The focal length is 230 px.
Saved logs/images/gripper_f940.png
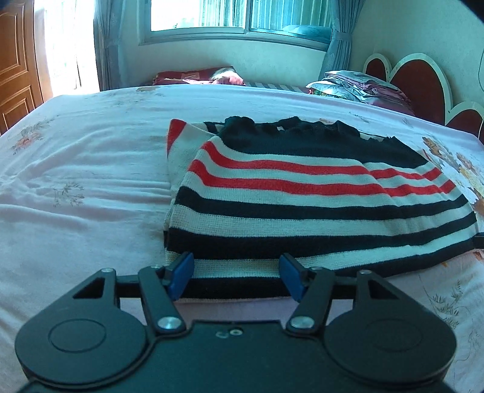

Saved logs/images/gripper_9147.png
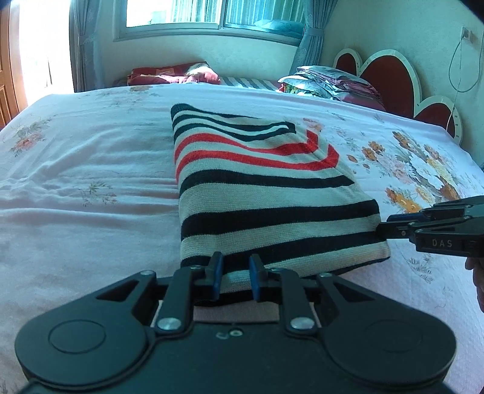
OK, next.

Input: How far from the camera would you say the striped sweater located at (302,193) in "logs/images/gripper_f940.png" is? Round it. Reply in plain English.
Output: The camera sees the striped sweater located at (302,193) in "logs/images/gripper_f940.png" at a depth of 22 centimetres.
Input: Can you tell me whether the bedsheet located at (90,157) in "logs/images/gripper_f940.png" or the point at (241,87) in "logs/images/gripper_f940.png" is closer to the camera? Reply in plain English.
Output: Measured from the camera, the closer of the bedsheet located at (90,157) in "logs/images/gripper_f940.png" and the point at (241,87) in "logs/images/gripper_f940.png" is the bedsheet located at (90,157) in "logs/images/gripper_f940.png".
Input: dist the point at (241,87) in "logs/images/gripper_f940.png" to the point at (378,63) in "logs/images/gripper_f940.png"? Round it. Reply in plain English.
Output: A straight line from the point at (241,87) in "logs/images/gripper_f940.png" to the point at (378,63) in "logs/images/gripper_f940.png" would be 182 centimetres long.
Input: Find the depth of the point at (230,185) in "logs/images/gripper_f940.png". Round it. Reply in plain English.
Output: From the lens, the point at (230,185) in "logs/images/gripper_f940.png" is about 21 centimetres away.
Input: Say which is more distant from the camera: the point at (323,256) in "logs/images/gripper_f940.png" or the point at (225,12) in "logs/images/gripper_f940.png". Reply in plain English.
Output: Between the point at (323,256) in "logs/images/gripper_f940.png" and the point at (225,12) in "logs/images/gripper_f940.png", the object deeper in the scene is the point at (225,12) in "logs/images/gripper_f940.png".
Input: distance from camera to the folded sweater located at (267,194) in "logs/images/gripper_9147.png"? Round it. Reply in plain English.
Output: From the look of it, the folded sweater located at (267,194) in "logs/images/gripper_9147.png" is 21 centimetres from the camera.
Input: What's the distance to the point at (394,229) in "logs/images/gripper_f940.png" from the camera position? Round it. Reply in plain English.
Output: The range from the camera to the point at (394,229) in "logs/images/gripper_f940.png" is 19 centimetres.
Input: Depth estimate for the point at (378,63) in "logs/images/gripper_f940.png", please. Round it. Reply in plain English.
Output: The point at (378,63) in "logs/images/gripper_f940.png" appears at a camera distance of 141 centimetres.
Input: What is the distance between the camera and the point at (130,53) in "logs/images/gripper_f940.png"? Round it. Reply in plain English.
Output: The camera sees the point at (130,53) in "logs/images/gripper_f940.png" at a depth of 141 centimetres.
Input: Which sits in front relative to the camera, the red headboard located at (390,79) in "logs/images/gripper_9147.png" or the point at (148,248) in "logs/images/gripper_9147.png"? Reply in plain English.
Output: From the camera's viewpoint, the closer of the red headboard located at (390,79) in "logs/images/gripper_9147.png" and the point at (148,248) in "logs/images/gripper_9147.png" is the point at (148,248) in "logs/images/gripper_9147.png".
